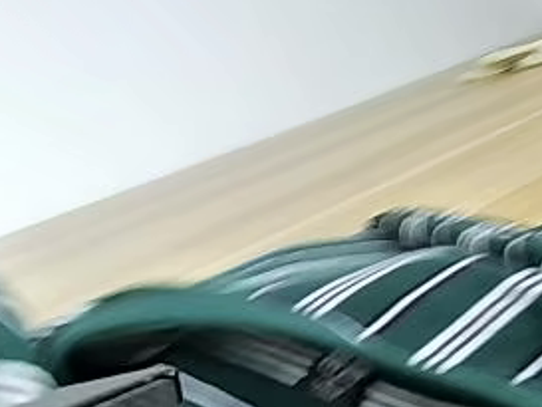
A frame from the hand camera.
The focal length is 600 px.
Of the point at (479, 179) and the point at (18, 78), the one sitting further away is the point at (18, 78).
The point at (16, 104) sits 25 inches from the camera.
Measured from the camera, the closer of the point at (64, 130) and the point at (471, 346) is the point at (471, 346).
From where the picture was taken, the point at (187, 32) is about 28 inches away.
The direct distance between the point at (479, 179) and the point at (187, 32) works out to 16 inches.
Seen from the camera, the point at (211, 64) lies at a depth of 29 inches.
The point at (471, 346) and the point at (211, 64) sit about 23 inches from each other.
